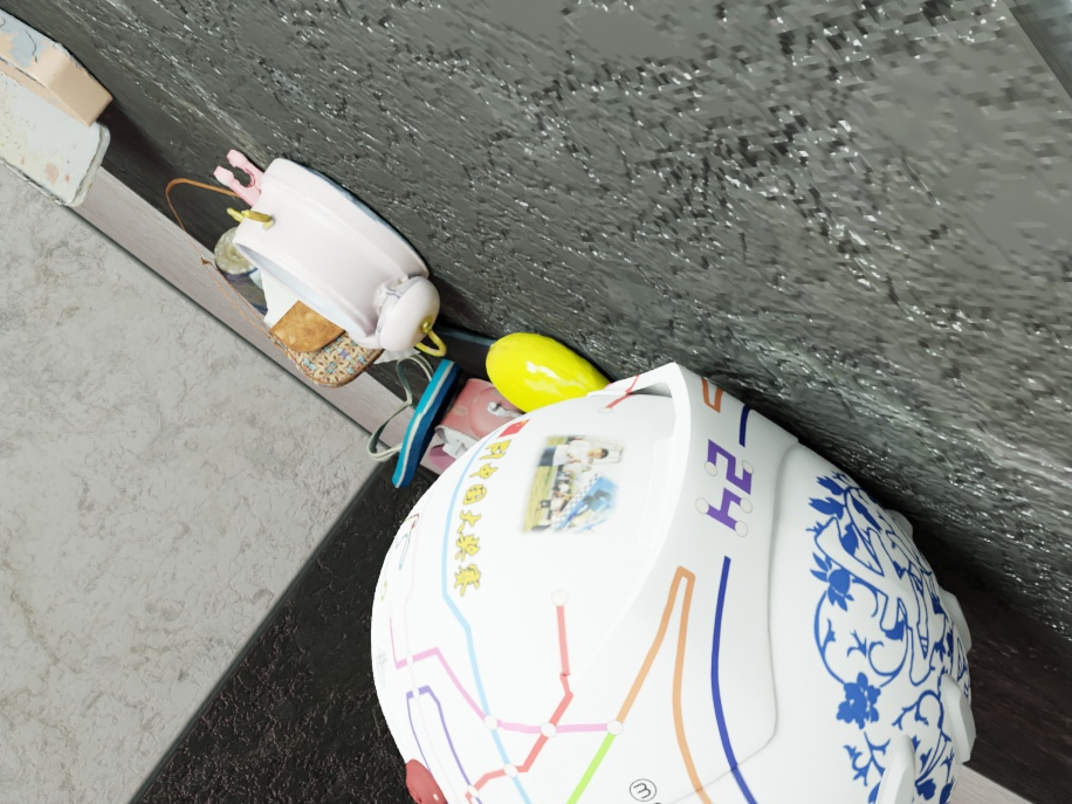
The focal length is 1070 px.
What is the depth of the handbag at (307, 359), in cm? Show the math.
Endpoints: (176, 177), (355, 379)
Real span: about 19.1 cm
Span in pixels = sqrt((355 - 176)^2 + (379 - 177)^2) = 270 px
Distance from the camera = focal length * real span / span in pixels = 1070 * 19.1 / 270 = 75.7 cm
